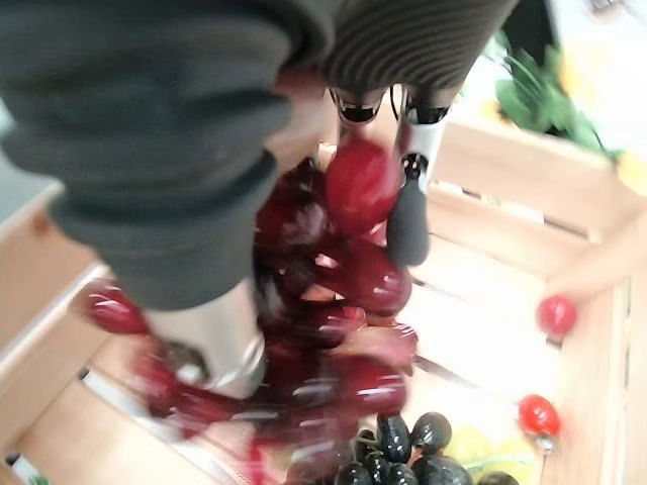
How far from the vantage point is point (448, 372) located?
0.972ft

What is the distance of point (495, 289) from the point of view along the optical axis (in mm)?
331

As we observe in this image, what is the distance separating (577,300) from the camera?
0.974 ft

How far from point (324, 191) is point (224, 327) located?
0.203ft

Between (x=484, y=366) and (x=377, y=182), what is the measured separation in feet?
0.900

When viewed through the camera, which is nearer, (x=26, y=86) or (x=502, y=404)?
(x=26, y=86)

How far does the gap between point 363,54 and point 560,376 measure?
0.336 m

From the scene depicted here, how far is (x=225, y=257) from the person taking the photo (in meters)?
0.062

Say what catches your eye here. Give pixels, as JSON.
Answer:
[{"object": "slatted wooden crate", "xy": [505, 163]}]

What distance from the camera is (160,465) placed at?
0.837 feet

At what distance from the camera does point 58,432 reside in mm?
272

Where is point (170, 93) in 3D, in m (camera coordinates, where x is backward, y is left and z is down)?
(-0.041, 0.017, -0.021)

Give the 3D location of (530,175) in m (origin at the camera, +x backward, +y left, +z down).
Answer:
(-0.270, -0.187, -0.070)

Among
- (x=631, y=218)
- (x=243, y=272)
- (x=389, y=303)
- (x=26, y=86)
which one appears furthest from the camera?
(x=631, y=218)

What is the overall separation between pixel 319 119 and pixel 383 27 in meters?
0.033

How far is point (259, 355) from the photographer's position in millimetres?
89

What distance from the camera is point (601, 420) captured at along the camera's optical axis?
0.218 metres

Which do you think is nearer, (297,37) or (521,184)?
(297,37)
